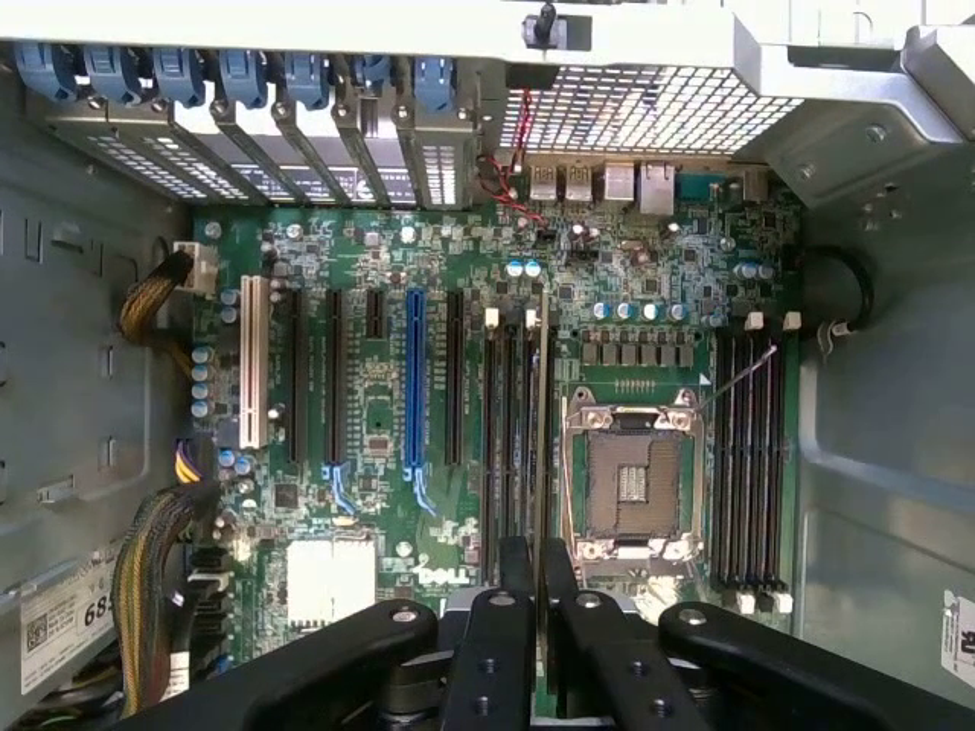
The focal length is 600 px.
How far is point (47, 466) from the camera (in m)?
0.214
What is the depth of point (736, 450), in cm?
32.0
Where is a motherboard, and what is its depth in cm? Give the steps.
Position in the image: (424, 387)
Endpoints: (195, 434), (796, 398)
Apparent span = √((796 − 195)² + (434 − 398)²) = 602 px
Actual span ≈ 32.0 cm
Distance from the camera = focal length × actual span ÷ apparent span = 600 × 32.0 ÷ 602 = 31.9 cm
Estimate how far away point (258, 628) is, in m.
0.313
